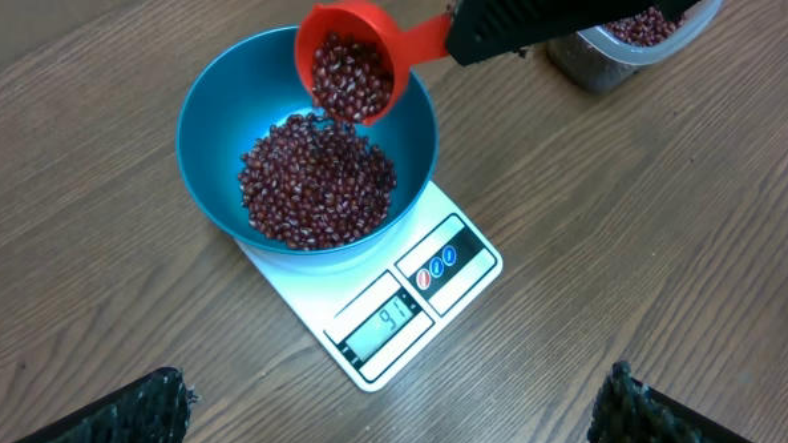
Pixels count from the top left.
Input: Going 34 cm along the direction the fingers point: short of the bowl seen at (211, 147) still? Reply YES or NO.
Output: NO.
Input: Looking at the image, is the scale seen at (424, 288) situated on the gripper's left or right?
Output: Right.
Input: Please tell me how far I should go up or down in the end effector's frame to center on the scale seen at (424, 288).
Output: Down 0.109 m.
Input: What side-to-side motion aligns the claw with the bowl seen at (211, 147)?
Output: Left 0.132 m.
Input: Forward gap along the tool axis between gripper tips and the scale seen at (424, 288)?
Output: 0.216 m.
